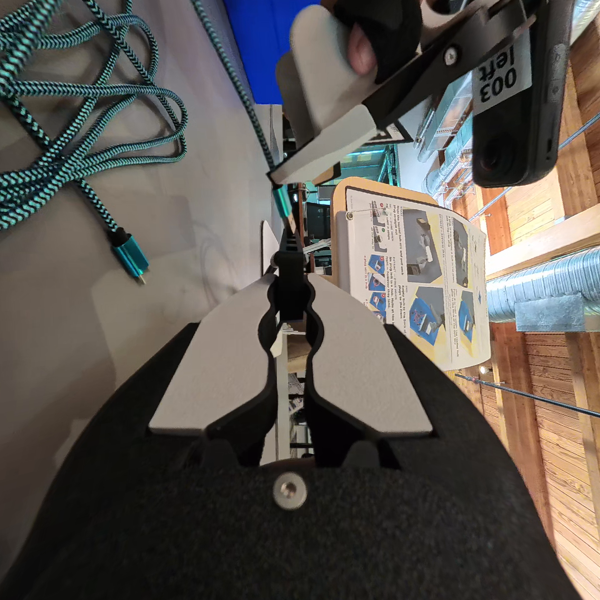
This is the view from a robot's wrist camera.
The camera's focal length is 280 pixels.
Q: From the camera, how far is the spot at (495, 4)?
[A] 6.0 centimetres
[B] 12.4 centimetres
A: [B] 12.4 centimetres
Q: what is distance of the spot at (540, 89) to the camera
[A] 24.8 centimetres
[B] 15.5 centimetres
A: [B] 15.5 centimetres
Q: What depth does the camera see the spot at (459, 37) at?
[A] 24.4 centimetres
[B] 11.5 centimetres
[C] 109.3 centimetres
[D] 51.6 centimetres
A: [B] 11.5 centimetres
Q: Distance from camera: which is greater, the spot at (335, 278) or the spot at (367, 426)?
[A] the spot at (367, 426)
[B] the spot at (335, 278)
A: [B] the spot at (335, 278)
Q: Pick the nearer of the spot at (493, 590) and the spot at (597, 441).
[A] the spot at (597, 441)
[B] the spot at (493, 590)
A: [B] the spot at (493, 590)
